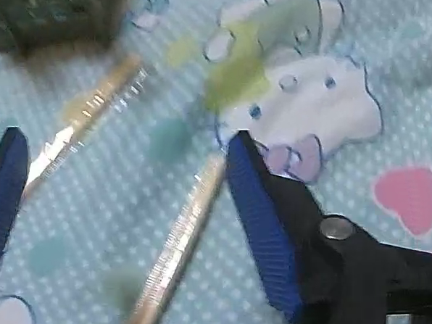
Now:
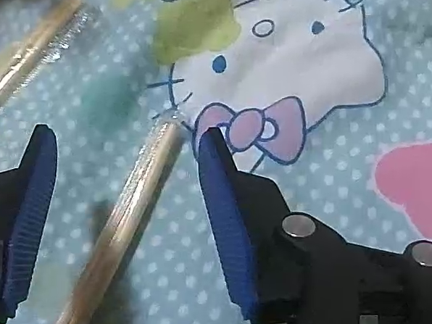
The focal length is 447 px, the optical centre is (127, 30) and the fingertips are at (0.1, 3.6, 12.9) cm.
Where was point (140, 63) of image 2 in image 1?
[194, 110]
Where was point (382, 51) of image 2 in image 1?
[379, 100]
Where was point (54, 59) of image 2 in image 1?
[120, 107]
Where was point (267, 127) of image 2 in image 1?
[293, 157]
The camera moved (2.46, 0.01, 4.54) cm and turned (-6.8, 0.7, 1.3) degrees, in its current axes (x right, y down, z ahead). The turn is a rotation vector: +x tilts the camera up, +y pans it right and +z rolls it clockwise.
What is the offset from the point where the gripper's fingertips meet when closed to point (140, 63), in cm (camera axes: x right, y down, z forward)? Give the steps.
In image 1: (194, 110)
Lens distortion: small
With the camera's turn undone = (194, 110) rotated by (6.8, -0.7, -1.3) degrees = (189, 55)
Parallax in x = 189 - 140 = 49 px
Pixels from centre = 189 - 127 = 62 px
Depth = (focal length * move right - pixels from centre * move ahead) / parallax = (447 * 2.46 - 62 * 4.54) / 49 = (1099.62 - 281.48) / 49 = 818.14 / 49 = 16.7 cm
Right of the camera = (x - centre x) * depth / focal length = (140 - 127) * 16.7 / 447 = 0.5 cm
Down from the camera = (y - centre y) * depth / focal length = (63 - 30) * 16.7 / 447 = 1.2 cm
From the fingertips = (right, down, depth) - fingertips = (0.5, 1.2, 16.7) - (0.1, 3.6, 12.9) = (0.4, -2.4, 3.8) cm
Is that point where the fingertips would close? no
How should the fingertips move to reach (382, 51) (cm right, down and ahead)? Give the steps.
In image 1: (379, 100)
Lens distortion: too large to triangulate
Depth by eye: about 14.0 cm
Right of the camera: about 9.0 cm
Down from the camera: about 0.7 cm
From the fingertips = (right, down, depth) - fingertips = (9.0, 0.7, 14.0) - (0.1, 3.6, 12.9) = (8.9, -2.9, 1.1) cm
Is that point where the fingertips would close? no
